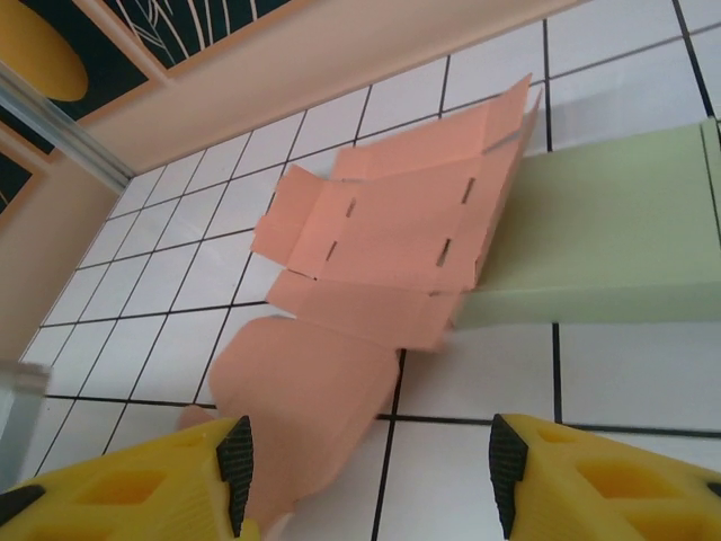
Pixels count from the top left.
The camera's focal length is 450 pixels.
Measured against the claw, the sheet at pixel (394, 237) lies right.
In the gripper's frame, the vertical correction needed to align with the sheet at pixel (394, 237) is 0.052 metres down.
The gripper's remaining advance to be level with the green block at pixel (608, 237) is 0.152 metres.
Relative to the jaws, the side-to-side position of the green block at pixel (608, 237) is 0.130 metres to the right.
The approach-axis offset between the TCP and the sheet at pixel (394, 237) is 0.245 metres.
